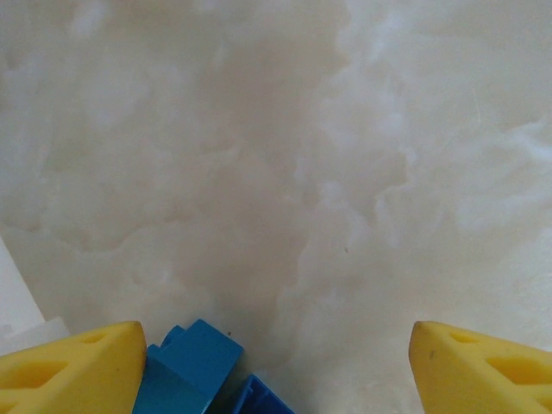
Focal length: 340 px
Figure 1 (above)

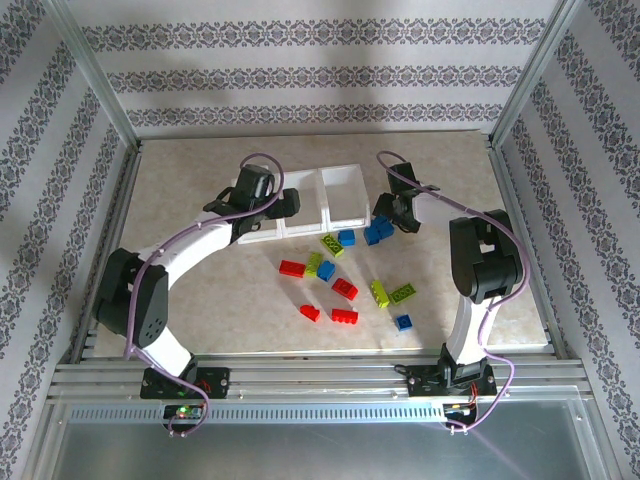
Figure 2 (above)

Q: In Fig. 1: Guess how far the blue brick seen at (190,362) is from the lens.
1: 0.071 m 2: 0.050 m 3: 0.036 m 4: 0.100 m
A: 4: 0.100 m
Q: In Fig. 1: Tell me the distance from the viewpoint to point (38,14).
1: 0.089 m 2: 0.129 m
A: 2: 0.129 m
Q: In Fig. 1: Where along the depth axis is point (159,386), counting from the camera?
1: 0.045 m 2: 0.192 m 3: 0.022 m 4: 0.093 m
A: 4: 0.093 m
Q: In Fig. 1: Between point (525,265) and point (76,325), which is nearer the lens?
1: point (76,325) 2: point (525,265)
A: 2: point (525,265)
